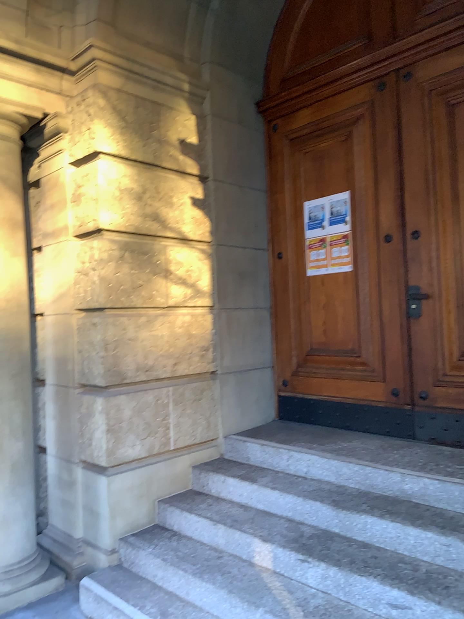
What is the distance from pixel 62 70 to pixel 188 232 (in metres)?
1.39

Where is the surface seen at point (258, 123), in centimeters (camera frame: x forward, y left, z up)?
(445, -24, 156)

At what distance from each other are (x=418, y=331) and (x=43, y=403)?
2.73 metres

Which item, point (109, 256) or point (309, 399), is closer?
point (109, 256)

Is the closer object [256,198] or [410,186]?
[410,186]

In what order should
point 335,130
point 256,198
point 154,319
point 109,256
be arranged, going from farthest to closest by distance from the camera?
point 256,198
point 335,130
point 154,319
point 109,256

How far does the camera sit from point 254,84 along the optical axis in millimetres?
4387

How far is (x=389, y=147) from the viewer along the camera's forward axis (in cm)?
364

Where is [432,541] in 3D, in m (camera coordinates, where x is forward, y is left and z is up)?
(2.48, -0.97, -1.15)

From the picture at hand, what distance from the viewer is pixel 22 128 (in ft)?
11.0

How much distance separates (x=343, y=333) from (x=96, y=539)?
7.38ft

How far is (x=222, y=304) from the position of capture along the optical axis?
4.05 m

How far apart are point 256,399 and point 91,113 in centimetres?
251

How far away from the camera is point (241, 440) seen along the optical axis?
388cm

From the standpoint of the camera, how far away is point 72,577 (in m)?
3.38

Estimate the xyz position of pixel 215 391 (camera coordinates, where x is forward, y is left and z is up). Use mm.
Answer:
(3971, 123, -688)

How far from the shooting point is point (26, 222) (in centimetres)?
333

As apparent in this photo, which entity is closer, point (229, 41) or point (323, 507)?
point (323, 507)

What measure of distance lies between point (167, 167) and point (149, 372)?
1.50m

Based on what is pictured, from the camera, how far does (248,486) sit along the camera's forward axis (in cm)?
335

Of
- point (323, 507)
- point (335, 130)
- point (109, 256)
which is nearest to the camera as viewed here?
point (323, 507)

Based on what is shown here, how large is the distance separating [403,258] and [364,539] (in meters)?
1.85

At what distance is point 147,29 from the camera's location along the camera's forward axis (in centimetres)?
376
